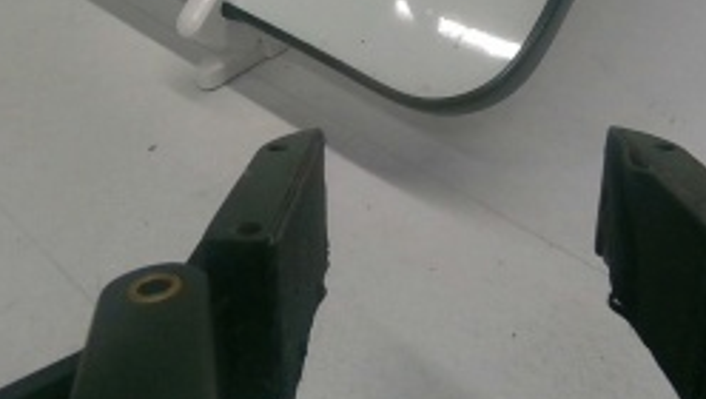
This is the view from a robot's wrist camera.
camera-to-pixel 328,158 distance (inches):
8.2
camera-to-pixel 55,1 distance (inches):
11.2
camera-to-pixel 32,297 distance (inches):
7.2
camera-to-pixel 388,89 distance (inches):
7.1
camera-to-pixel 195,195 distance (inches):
8.0
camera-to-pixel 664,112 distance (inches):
8.2
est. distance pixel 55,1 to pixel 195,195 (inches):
5.8
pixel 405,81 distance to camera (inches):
6.9
